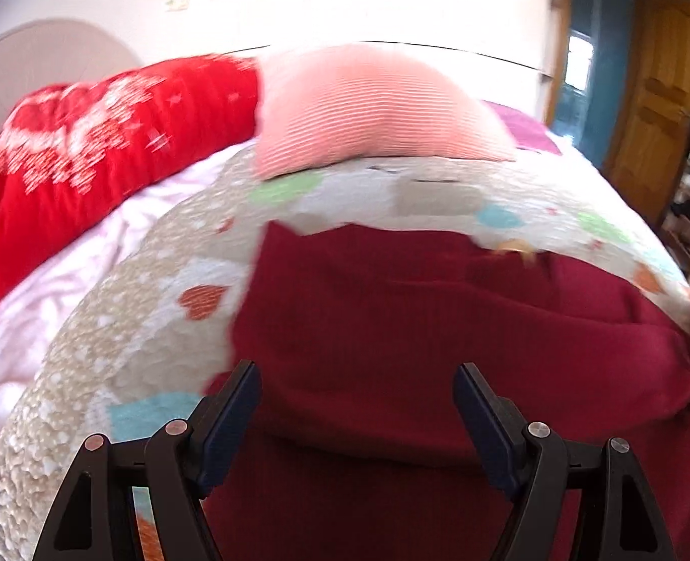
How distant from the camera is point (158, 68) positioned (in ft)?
1.306

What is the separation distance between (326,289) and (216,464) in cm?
14.6

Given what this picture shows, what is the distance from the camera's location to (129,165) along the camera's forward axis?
1.090 ft

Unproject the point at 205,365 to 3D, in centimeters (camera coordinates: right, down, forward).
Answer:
(-9.3, 5.6, 18.6)

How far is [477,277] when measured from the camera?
22.4 centimetres

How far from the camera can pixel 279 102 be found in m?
0.361

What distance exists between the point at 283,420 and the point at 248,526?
0.058m

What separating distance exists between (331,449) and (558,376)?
0.499 ft

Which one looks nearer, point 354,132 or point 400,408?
point 400,408

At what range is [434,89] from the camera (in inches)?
14.59

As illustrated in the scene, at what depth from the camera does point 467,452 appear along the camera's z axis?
124 millimetres

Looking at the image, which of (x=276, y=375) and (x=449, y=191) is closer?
(x=276, y=375)

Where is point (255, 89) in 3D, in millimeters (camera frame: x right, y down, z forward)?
(-171, -361, 492)

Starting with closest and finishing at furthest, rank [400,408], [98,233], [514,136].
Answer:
1. [400,408]
2. [98,233]
3. [514,136]

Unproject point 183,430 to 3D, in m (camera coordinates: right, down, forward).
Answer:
(-0.044, 0.040, 0.068)

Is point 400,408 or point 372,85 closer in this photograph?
point 400,408

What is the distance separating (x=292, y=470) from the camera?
0.127 meters

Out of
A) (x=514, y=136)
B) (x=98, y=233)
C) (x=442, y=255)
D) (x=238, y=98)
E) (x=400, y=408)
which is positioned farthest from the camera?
(x=514, y=136)

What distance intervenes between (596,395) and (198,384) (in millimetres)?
265

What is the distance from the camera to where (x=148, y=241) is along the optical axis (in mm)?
289

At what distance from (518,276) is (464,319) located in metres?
0.076

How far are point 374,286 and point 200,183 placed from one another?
0.351 m

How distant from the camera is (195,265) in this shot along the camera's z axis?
0.264m
